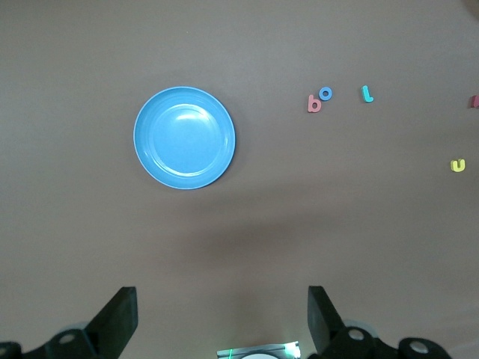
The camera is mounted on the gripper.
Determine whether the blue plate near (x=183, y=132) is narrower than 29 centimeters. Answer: Yes
